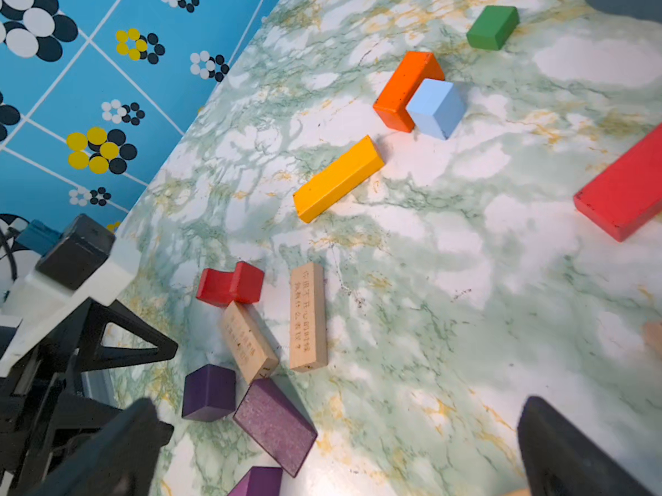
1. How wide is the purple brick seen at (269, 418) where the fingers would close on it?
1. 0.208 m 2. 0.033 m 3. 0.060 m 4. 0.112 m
2
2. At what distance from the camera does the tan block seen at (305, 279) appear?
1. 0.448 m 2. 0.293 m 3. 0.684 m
2
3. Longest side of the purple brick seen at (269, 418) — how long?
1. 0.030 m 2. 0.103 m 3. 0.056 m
3
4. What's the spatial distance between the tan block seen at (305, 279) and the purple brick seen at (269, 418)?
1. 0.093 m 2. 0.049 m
1
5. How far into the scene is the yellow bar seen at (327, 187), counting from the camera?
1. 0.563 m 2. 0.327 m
2
